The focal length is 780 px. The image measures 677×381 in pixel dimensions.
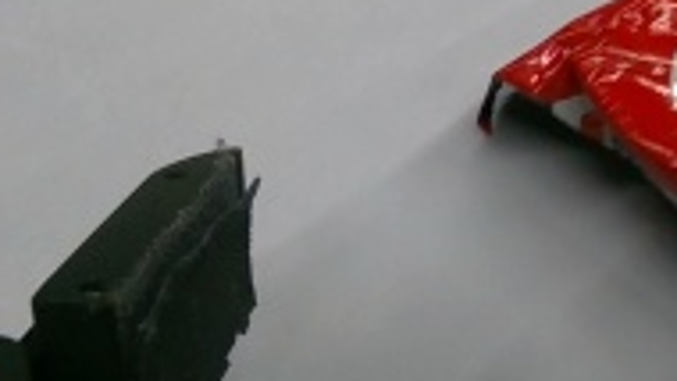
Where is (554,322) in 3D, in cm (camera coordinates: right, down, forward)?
(4.0, 2.5, 14.2)

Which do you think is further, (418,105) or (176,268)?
(418,105)

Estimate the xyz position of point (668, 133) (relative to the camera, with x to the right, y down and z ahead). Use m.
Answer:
(0.058, -0.010, 0.130)

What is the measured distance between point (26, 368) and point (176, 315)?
1.3 cm

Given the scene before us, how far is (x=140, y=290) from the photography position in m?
0.072

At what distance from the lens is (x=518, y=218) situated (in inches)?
6.20

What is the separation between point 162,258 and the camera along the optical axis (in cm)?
7.6

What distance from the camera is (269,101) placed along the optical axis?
0.188 metres

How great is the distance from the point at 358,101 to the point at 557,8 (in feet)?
0.199

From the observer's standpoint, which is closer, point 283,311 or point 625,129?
point 625,129

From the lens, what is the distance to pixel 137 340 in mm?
70

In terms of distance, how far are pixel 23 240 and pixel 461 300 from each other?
0.305 feet

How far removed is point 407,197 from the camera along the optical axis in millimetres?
165

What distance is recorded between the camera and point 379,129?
0.178 metres

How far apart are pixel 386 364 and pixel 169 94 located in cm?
9.1

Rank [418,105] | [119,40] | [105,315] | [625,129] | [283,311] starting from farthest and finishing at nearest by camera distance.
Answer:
[119,40], [418,105], [283,311], [625,129], [105,315]

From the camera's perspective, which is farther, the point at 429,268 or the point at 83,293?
the point at 429,268

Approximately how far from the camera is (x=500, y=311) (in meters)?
0.145

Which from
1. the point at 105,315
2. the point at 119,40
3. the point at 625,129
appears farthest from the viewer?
the point at 119,40

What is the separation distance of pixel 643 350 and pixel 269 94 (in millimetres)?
104

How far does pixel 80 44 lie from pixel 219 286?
5.58 inches

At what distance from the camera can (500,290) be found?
148 mm

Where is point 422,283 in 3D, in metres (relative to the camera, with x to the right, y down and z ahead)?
(0.017, 0.018, 0.152)
